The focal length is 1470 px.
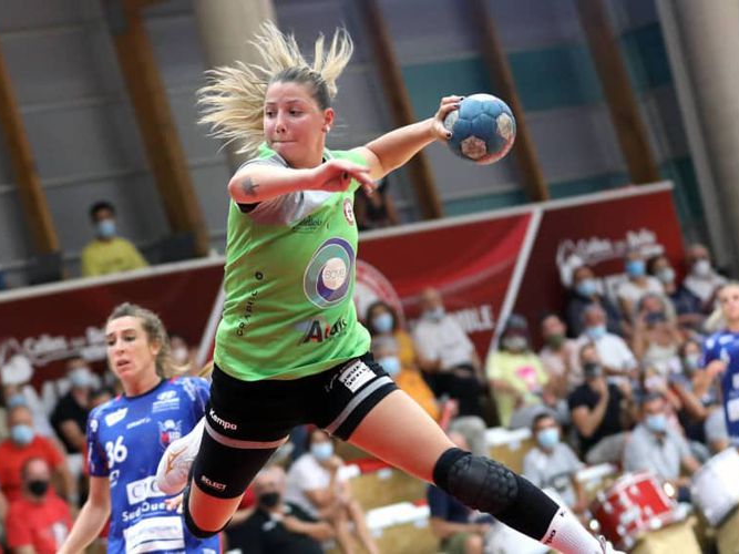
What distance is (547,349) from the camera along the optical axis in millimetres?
13059

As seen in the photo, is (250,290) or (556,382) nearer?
(250,290)

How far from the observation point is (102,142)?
15391 mm

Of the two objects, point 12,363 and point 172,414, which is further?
point 12,363

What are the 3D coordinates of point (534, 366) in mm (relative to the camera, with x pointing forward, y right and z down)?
(12871, 1449, 783)

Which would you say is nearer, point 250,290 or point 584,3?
point 250,290

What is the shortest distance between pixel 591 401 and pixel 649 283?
9.99 ft

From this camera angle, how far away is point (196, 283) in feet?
40.8

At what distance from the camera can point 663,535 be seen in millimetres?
10224

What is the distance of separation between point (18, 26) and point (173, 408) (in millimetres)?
10589

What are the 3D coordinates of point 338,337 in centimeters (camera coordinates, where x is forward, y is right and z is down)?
(464, -10, 19)

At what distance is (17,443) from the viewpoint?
9931mm

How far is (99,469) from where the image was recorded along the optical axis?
5583 millimetres

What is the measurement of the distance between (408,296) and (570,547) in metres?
9.14

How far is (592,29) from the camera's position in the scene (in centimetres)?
1910

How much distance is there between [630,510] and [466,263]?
4.47 m

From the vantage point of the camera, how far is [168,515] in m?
5.36

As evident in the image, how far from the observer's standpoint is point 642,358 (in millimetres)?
13593

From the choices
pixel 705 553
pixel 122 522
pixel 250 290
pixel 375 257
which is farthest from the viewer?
pixel 375 257

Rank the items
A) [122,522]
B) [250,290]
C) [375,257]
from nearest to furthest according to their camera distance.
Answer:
[250,290], [122,522], [375,257]

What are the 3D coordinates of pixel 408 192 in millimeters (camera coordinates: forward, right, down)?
(17236, 456, -997)

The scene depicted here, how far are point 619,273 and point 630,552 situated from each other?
566 cm

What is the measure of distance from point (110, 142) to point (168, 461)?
1061cm
